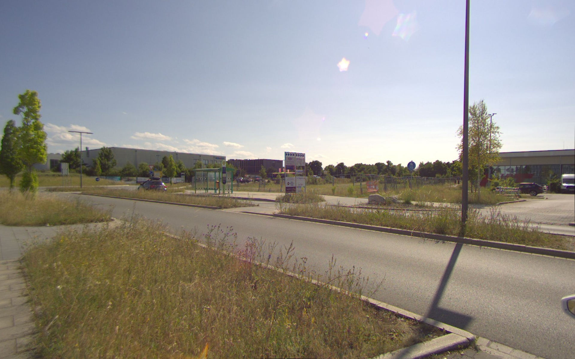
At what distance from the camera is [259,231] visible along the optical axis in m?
8.62

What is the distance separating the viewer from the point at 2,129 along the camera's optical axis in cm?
2297

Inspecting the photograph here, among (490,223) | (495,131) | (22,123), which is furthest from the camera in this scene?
(495,131)

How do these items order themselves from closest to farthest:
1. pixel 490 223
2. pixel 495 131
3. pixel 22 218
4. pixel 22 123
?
pixel 490 223, pixel 22 218, pixel 22 123, pixel 495 131

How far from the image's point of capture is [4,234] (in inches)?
309

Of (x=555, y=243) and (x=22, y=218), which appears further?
(x=22, y=218)

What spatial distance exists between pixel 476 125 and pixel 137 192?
25.1 meters

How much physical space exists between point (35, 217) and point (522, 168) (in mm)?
67020

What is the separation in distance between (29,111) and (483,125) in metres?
27.6

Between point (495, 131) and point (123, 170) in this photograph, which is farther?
point (123, 170)

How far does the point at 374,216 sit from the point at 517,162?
195 feet

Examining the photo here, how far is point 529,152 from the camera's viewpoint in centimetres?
4939

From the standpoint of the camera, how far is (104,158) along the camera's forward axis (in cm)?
7849

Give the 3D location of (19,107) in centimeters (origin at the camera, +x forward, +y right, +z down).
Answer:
(1543, -1415, -374)

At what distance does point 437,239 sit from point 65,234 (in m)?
8.34

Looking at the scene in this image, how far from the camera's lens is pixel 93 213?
1114cm

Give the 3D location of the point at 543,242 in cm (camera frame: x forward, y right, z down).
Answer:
(639, 549, 127)

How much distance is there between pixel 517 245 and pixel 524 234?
787mm

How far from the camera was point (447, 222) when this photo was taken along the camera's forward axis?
7758 mm

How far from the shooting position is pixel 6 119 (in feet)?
76.0

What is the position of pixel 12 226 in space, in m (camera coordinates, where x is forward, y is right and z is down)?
(9.15, -8.61, 1.34)

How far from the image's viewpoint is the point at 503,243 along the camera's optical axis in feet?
20.9

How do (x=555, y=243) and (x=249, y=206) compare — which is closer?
(x=555, y=243)
